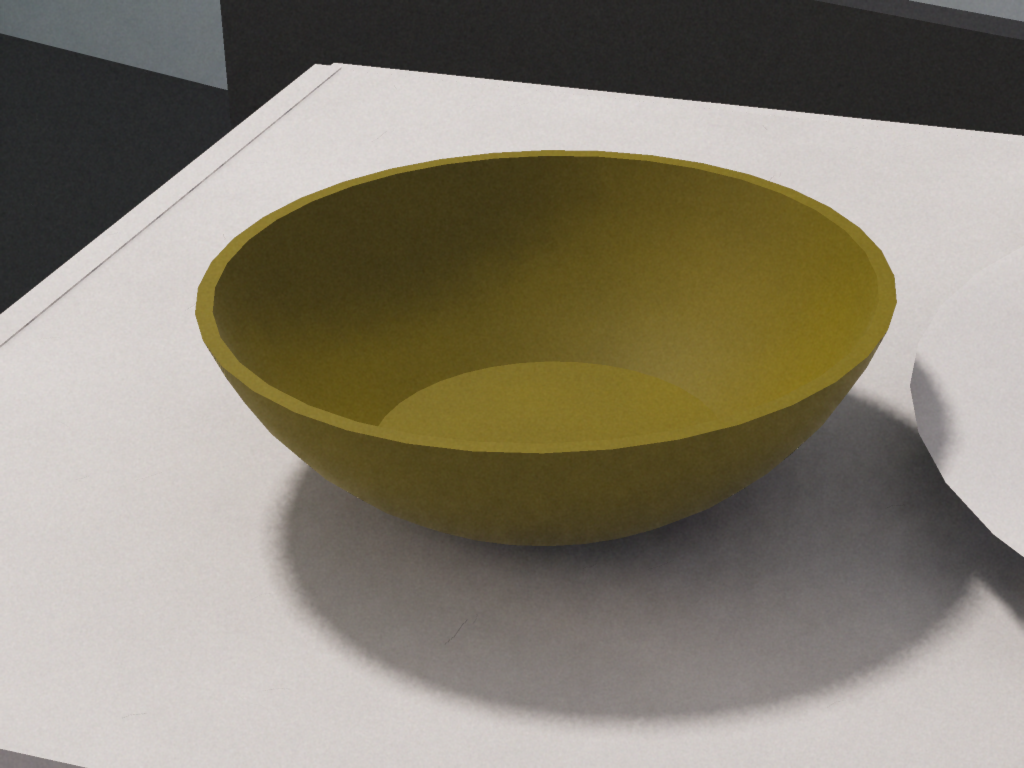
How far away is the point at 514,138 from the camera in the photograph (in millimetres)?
560

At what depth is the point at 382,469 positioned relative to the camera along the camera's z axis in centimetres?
36.4

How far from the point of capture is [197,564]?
39.4 centimetres

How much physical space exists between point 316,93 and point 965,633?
0.275 metres

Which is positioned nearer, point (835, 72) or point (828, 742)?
point (828, 742)

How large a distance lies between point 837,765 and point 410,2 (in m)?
0.801

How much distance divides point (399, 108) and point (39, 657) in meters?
0.241

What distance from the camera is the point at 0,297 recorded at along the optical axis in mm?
3198

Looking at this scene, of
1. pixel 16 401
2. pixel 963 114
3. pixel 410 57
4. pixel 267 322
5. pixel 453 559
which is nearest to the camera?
pixel 453 559

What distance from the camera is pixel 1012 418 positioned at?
40.6 centimetres

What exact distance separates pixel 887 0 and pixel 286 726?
676 mm

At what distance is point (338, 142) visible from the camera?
56.0cm

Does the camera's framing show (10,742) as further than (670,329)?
No

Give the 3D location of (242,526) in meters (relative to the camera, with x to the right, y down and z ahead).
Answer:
(-0.046, 0.025, 0.405)

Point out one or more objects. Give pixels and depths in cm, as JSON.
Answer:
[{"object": "bowl", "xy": [546, 336], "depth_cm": 45.0}]

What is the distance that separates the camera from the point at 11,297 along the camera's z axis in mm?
3197

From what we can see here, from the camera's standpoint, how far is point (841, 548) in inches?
15.48

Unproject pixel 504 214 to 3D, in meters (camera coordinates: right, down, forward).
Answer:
(-0.001, -0.033, 0.455)
